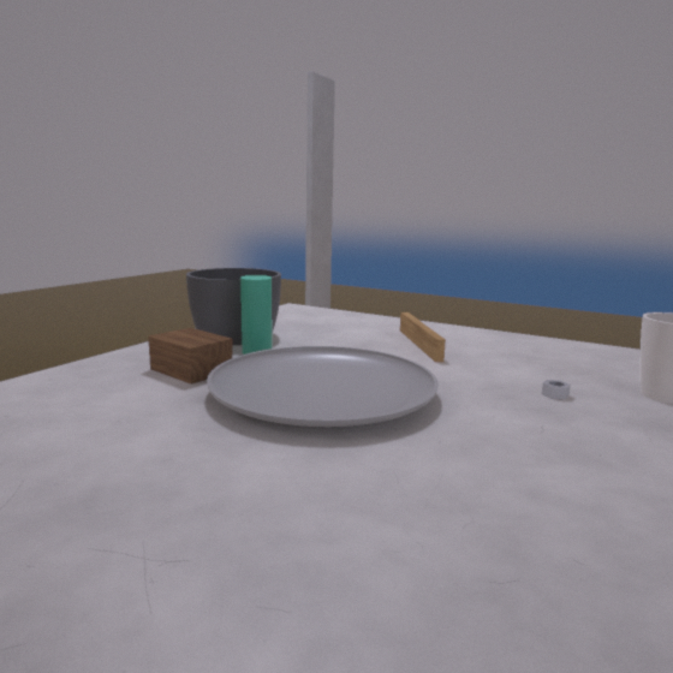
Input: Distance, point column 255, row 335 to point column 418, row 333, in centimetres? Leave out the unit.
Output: 17.6
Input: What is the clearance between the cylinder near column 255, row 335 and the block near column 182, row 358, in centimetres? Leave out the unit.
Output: 4.4
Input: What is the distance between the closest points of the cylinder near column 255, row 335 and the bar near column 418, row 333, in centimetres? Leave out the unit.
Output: 15.8
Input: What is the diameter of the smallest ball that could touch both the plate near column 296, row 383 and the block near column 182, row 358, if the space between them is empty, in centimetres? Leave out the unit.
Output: 0.4
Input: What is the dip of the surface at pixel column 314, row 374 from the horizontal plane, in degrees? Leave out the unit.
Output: 0
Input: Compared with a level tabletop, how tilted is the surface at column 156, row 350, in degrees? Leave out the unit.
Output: 90
